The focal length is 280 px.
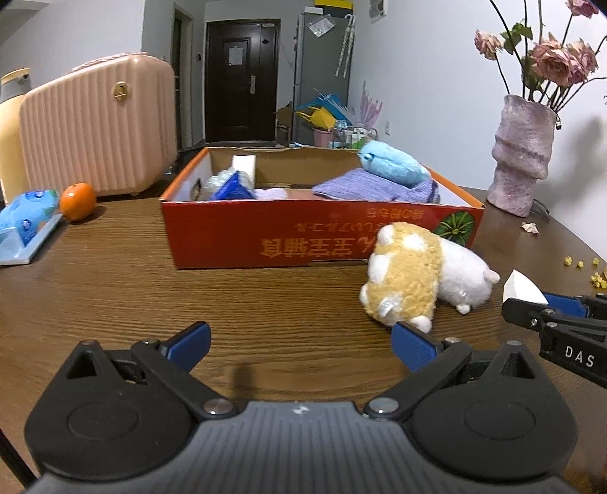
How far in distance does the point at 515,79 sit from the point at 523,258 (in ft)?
2.289

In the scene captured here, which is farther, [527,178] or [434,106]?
[434,106]

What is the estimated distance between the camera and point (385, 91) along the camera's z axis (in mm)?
1678

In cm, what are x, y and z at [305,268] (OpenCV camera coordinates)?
(0.3, 1.4, 27.6)

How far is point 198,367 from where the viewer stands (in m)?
0.172

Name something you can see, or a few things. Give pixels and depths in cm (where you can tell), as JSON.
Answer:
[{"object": "pink suitcase", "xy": [99, 144], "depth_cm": 34.4}, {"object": "tissue pack", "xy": [25, 220]}, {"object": "wooden table", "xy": [114, 304], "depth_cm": 21.1}]

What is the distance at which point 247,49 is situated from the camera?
361.6cm

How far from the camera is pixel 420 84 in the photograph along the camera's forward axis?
1203 millimetres

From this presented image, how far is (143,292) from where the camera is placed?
0.754ft

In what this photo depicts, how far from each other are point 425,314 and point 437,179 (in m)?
0.250

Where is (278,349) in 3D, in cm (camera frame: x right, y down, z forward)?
(-1.7, 6.7, 19.2)

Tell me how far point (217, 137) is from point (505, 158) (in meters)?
4.735

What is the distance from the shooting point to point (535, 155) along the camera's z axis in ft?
1.258

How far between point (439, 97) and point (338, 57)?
6.129ft

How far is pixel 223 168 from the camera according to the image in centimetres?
43.0

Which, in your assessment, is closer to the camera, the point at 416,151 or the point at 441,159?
the point at 441,159

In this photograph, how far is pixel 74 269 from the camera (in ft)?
0.802

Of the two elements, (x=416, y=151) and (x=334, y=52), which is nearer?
(x=416, y=151)
